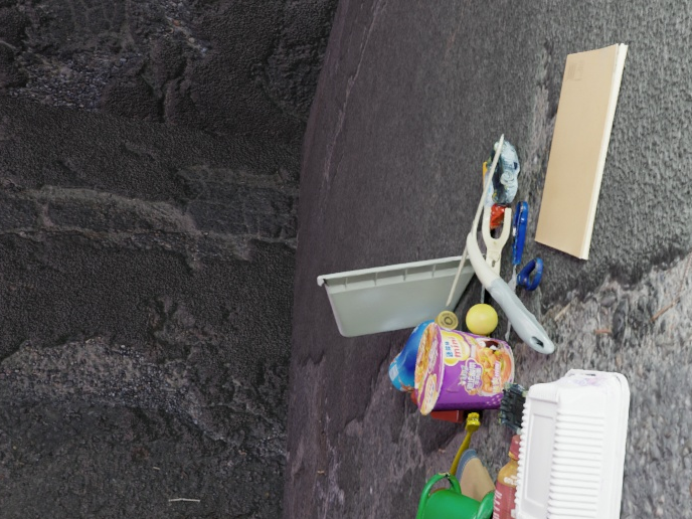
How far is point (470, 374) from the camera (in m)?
1.061
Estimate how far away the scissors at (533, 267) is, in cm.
109.2
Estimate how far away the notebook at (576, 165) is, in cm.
97.5
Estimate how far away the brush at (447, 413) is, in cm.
124.1
